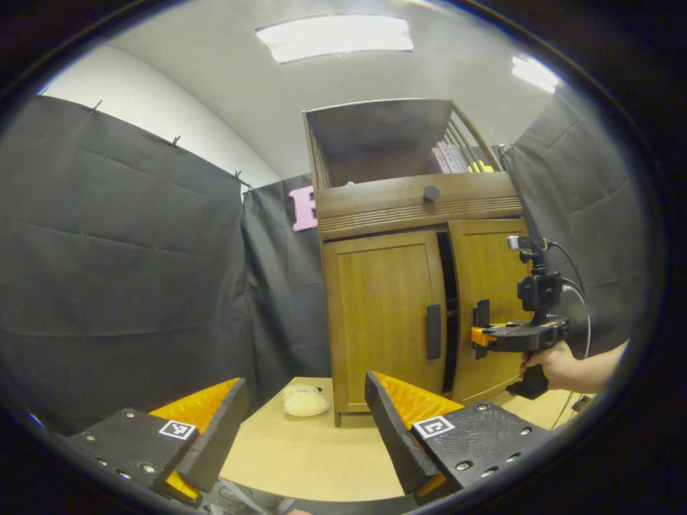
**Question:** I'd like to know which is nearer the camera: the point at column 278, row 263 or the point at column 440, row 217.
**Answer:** The point at column 440, row 217

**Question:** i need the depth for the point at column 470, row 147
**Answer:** 785 mm

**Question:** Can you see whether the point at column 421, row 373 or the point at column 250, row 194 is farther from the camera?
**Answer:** The point at column 250, row 194

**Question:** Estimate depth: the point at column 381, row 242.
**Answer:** 507 mm

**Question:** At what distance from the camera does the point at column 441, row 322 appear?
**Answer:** 448 mm

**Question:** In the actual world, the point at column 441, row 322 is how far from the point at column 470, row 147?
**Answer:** 847 mm

